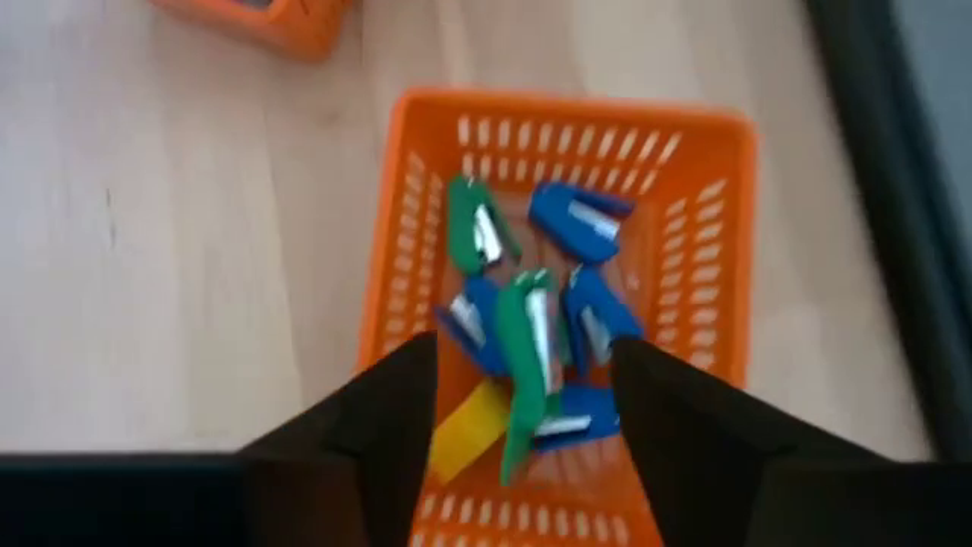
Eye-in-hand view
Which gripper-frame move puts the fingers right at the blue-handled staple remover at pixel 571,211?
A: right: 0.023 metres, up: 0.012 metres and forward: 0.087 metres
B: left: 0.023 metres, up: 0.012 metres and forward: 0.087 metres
A
